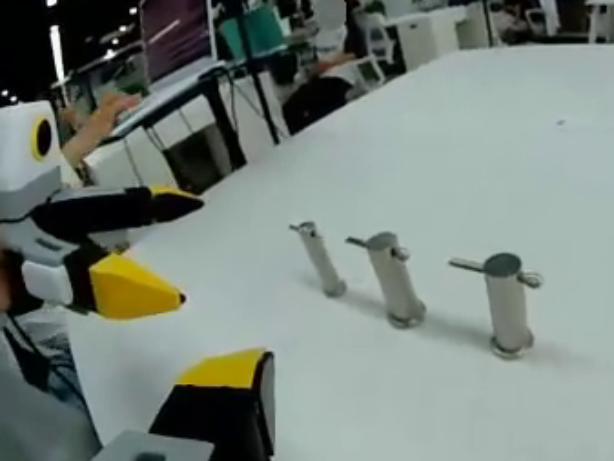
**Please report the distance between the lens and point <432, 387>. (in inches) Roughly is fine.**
8 inches from the camera.

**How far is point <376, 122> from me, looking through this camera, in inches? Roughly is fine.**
Close to 25 inches.

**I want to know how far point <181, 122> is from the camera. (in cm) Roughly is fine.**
I'd estimate 205 centimeters.

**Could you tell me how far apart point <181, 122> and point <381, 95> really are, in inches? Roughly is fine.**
Close to 62 inches.

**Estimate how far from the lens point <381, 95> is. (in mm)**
It's about 793 millimeters away.

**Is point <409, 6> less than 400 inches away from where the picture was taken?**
yes

